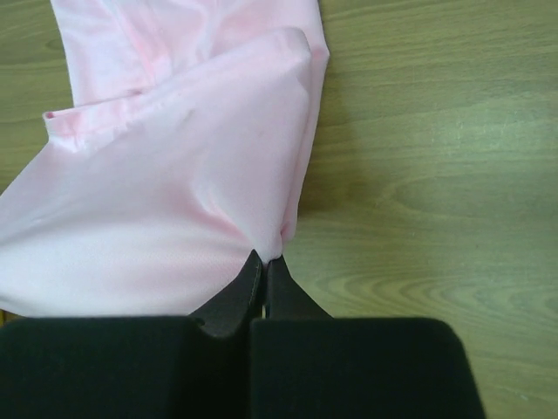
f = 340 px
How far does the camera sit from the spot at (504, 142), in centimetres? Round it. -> 21cm
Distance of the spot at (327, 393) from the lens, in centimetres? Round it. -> 3cm
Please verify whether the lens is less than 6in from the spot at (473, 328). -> no
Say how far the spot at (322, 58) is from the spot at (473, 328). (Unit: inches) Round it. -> 8in
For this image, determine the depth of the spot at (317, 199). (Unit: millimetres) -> 258mm
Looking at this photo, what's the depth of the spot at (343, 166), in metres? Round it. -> 0.25m
